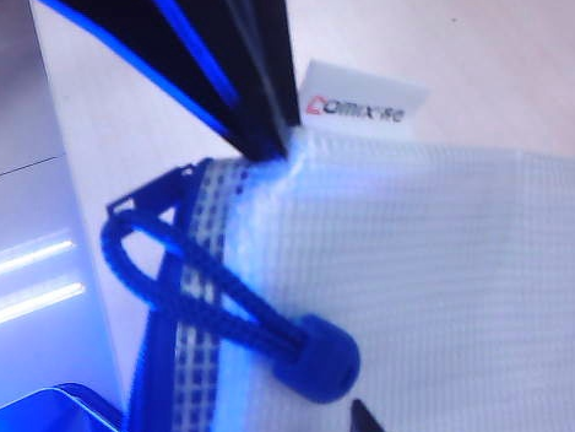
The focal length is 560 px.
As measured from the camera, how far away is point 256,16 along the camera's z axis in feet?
0.303

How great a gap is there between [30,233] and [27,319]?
0.582ft

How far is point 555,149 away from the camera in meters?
0.228

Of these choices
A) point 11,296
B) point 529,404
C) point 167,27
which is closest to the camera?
point 167,27

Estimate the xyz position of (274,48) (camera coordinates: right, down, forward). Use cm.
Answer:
(-0.2, -2.9, 9.5)

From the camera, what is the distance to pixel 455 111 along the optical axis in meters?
0.239

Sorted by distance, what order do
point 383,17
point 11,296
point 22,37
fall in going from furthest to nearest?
point 22,37 > point 11,296 > point 383,17

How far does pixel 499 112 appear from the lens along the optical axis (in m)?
0.238

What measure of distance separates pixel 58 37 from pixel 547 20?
23.5 cm

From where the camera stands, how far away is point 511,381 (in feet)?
0.594

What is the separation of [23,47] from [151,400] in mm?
1457

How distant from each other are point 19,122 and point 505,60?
3.976 feet

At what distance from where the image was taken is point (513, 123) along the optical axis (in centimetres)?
23.5

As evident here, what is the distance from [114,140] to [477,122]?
0.155m

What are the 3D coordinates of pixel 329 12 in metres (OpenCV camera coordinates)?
(0.020, -0.100, 0.270)

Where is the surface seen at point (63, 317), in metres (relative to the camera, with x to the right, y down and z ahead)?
(-0.413, 0.186, 1.030)

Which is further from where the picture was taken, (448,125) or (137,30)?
(448,125)

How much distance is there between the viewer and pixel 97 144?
0.237 metres

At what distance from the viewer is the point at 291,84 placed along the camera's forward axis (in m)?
0.100

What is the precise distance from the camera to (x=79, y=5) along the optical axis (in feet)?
0.314

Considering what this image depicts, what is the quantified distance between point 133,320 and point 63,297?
93.0 cm

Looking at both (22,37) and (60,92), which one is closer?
(60,92)

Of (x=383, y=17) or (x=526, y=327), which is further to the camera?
(x=383, y=17)
